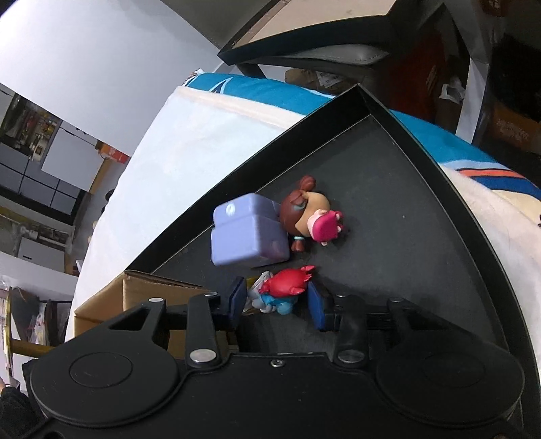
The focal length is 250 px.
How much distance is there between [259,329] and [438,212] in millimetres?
150

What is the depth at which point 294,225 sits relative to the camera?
0.528 ft

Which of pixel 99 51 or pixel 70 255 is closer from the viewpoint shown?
pixel 99 51

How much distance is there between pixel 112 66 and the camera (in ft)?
2.973

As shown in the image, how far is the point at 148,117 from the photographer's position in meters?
1.215

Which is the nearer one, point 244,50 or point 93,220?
point 244,50

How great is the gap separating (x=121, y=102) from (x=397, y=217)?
145.4cm

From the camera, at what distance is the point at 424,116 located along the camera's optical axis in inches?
16.10

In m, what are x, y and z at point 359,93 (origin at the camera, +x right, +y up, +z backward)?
(0.060, 0.095, -0.161)

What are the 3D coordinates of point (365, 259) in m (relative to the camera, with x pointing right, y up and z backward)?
(0.056, -0.023, -0.153)

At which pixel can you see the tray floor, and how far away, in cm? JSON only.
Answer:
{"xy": [388, 220], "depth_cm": 15.2}

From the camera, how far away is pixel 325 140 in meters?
0.192

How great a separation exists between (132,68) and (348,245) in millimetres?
1437

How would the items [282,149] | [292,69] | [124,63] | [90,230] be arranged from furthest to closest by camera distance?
[90,230] > [124,63] > [292,69] > [282,149]

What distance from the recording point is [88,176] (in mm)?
2050

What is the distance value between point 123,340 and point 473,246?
6.35 inches

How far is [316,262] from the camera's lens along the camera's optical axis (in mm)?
172

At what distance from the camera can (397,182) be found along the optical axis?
155mm
